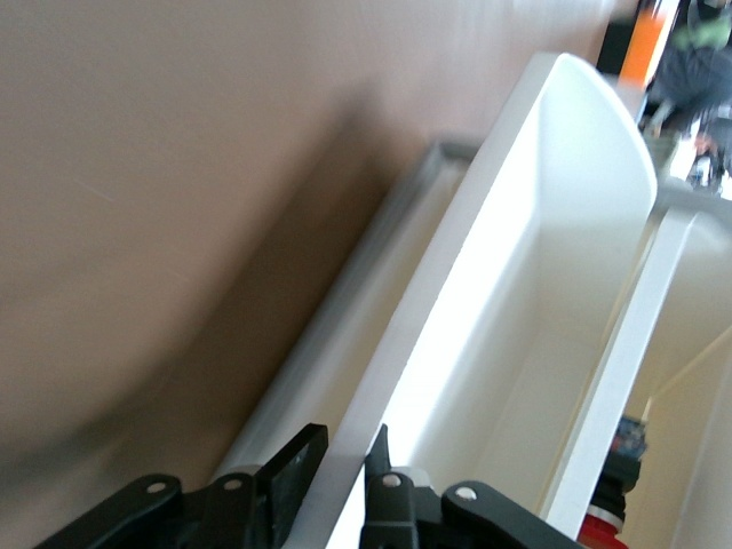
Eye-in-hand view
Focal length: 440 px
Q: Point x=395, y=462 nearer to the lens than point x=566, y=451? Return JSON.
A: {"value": false}
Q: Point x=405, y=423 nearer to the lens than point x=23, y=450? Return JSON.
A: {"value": false}
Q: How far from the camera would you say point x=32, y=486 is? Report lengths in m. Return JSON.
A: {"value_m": 0.151}
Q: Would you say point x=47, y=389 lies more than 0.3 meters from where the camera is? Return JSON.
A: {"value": false}
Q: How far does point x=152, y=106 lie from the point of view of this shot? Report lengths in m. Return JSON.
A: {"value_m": 0.137}
